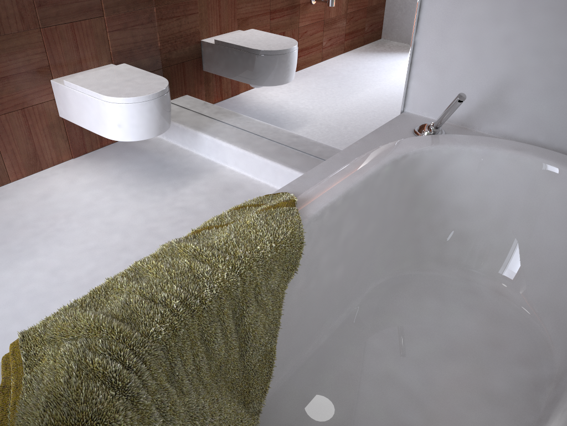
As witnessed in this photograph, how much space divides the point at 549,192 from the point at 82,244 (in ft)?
5.42

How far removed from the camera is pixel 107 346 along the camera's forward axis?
826 millimetres

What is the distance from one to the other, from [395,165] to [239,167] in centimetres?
104

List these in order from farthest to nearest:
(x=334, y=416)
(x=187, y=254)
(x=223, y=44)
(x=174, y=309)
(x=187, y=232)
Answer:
1. (x=223, y=44)
2. (x=187, y=232)
3. (x=334, y=416)
4. (x=187, y=254)
5. (x=174, y=309)

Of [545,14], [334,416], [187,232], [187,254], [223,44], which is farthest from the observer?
[223,44]

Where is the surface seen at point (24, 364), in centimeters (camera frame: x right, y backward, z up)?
(-45, -85, -26)

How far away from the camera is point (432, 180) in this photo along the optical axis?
162cm

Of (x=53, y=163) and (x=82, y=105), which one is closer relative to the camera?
(x=82, y=105)

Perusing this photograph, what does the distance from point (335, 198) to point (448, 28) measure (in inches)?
31.6

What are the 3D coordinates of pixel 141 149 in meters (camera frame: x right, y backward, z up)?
(-0.75, -2.58, 0.33)

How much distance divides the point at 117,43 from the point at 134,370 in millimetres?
2040

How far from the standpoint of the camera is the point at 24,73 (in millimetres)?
2146

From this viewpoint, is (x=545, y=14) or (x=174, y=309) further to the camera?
(x=545, y=14)

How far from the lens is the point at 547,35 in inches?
58.4

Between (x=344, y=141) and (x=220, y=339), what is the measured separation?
131 centimetres

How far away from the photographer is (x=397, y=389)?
4.24 feet

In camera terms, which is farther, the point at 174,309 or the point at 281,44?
the point at 281,44

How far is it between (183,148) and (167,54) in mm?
510

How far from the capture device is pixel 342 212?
1.34 metres

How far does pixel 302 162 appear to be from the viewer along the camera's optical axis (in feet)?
7.29

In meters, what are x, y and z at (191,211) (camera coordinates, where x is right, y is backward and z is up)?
(-0.39, -2.11, 0.01)

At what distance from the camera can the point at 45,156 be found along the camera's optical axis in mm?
2362

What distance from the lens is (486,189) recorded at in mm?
1612
